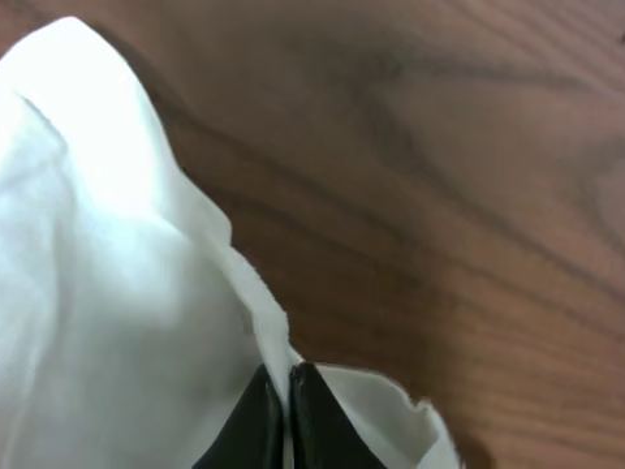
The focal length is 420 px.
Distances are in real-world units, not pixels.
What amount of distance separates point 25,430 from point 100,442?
0.015 meters

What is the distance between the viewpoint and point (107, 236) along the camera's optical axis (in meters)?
0.096

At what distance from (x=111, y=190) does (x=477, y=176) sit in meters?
0.110

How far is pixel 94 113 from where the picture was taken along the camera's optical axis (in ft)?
0.322

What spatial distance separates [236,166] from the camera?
4.40 inches

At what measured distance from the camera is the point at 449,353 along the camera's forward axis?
0.124 m

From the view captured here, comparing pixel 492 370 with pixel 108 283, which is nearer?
pixel 108 283

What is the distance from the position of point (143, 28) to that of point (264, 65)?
0.034m

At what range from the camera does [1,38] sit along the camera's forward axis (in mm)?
97

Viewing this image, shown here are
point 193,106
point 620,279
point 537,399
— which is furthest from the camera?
point 620,279

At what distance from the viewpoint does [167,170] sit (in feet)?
0.332

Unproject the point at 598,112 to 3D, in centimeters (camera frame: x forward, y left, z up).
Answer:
(16.8, -11.0, 4.7)

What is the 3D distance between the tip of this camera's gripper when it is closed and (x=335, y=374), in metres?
0.020

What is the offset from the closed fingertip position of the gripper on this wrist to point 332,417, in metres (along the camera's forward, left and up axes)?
(-0.028, -0.009, 0.005)

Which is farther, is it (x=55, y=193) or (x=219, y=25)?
(x=219, y=25)

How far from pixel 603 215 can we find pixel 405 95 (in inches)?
3.44

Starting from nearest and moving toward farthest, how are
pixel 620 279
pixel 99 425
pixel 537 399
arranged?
pixel 99 425 → pixel 537 399 → pixel 620 279

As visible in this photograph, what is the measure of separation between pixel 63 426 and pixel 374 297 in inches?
3.20

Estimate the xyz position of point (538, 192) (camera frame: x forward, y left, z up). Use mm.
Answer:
(149, -77, 15)

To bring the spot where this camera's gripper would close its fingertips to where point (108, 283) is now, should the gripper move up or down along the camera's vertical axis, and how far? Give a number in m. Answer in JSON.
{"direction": "up", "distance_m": 0.023}

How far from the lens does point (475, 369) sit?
4.99 inches

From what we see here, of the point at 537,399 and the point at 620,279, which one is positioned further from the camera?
the point at 620,279

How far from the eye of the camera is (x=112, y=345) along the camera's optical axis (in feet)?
0.308

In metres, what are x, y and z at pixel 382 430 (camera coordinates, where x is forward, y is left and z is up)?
(0.113, -0.018, -0.052)

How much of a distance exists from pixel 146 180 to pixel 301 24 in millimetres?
69

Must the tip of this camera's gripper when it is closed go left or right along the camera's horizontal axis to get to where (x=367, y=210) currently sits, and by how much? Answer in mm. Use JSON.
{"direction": "right", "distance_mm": 22}

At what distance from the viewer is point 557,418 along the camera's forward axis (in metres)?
0.134
